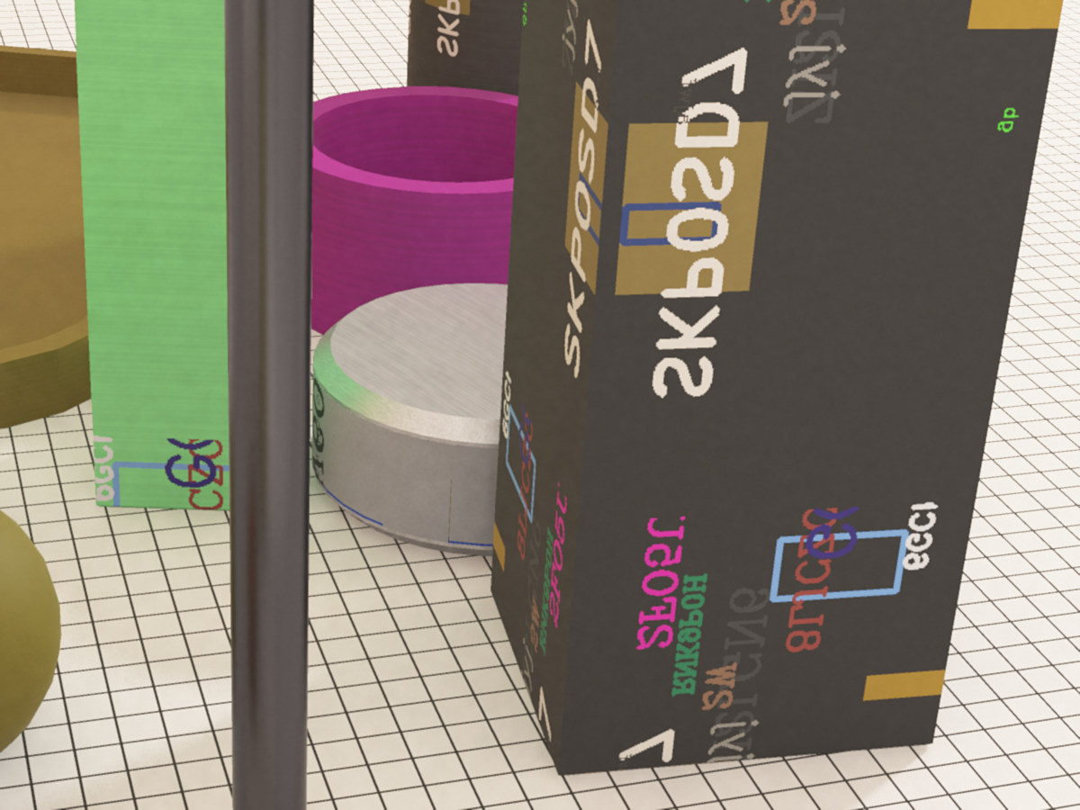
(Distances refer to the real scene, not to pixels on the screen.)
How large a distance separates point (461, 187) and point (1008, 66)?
8.76 inches

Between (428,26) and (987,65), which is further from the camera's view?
(428,26)

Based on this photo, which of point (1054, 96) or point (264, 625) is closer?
point (264, 625)

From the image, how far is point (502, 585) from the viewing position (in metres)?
0.43

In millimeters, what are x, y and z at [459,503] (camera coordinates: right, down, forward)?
(-18, 22, 453)

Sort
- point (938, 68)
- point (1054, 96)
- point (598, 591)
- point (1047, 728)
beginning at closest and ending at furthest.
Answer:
point (938, 68) < point (598, 591) < point (1047, 728) < point (1054, 96)

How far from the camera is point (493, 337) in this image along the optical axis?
19.17 inches

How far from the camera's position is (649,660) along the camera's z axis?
0.38 metres

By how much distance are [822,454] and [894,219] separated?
4.6cm

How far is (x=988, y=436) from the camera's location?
533 mm

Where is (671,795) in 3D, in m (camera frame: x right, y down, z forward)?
(0.025, 0.075, 0.387)

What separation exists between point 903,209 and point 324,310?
24.5cm

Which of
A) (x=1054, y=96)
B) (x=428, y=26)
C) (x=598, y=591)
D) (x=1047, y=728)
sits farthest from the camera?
(x=1054, y=96)

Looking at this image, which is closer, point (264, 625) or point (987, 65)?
point (264, 625)

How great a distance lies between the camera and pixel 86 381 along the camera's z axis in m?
0.52

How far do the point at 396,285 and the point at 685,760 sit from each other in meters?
0.20

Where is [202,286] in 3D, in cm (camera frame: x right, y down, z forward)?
(-7.5, -2.6, 44.8)

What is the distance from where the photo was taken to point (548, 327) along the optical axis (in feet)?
1.25

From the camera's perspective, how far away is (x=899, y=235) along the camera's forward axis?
1.155 feet

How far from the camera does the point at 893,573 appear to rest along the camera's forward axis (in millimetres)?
385

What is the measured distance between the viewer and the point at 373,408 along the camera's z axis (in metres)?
0.45
